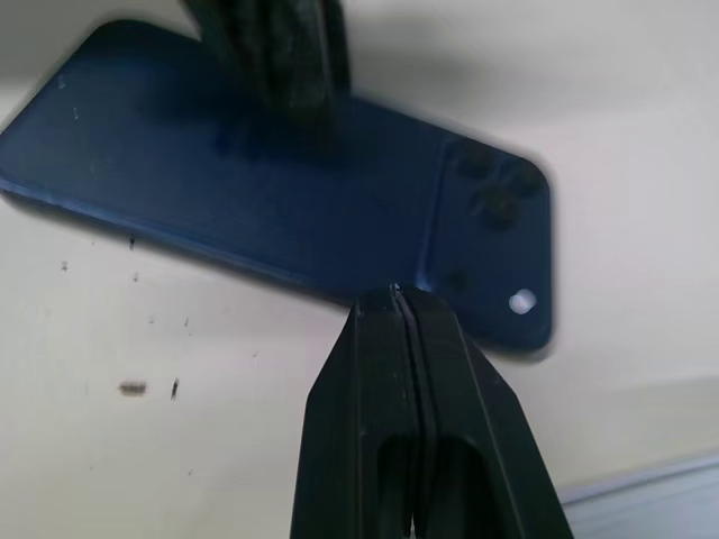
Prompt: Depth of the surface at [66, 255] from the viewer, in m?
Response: 0.116 m.

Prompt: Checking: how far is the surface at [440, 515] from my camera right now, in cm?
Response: 6.0 cm.

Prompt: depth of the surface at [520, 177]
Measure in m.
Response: 0.153 m.

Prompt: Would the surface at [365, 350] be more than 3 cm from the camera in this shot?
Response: Yes.

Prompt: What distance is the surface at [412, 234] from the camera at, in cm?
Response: 12.5 cm.

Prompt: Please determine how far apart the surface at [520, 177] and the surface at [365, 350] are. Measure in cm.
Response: 11.1 cm.

